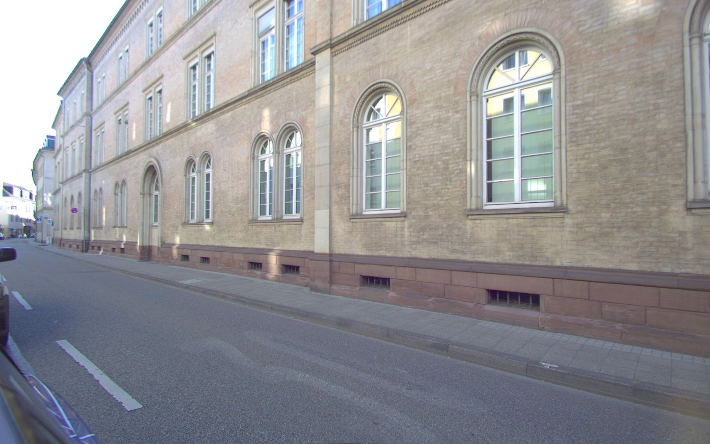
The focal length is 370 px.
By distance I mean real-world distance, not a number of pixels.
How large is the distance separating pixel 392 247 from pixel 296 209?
4.06 m

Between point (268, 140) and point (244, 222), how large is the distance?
2707mm

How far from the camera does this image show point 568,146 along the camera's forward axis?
17.7 ft

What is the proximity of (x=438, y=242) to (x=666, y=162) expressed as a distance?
3.41 meters

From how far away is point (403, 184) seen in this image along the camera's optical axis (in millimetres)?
7441

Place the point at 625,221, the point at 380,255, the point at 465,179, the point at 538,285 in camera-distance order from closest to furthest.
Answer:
the point at 625,221 → the point at 538,285 → the point at 465,179 → the point at 380,255

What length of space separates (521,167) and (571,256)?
1.58 metres

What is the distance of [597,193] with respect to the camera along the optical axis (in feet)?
16.9

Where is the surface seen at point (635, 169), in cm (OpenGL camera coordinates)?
(378, 65, -488)

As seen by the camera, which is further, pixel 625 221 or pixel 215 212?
pixel 215 212

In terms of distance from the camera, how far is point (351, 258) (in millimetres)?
8391

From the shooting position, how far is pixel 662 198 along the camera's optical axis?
468cm

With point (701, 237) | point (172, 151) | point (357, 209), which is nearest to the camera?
point (701, 237)

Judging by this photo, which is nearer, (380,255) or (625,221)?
(625,221)

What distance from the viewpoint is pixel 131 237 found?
20.5m

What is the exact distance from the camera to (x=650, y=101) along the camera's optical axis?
15.8 ft

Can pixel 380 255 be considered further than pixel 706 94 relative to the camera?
Yes

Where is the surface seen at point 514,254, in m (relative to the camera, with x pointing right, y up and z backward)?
(2.64, -0.52, -5.91)

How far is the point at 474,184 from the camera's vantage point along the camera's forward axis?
6381 mm

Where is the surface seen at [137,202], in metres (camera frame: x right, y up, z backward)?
(-11.48, 0.97, -19.99)

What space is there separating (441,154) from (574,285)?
3.02m

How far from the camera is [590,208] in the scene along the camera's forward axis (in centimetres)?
521

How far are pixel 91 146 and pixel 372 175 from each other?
27.7 metres
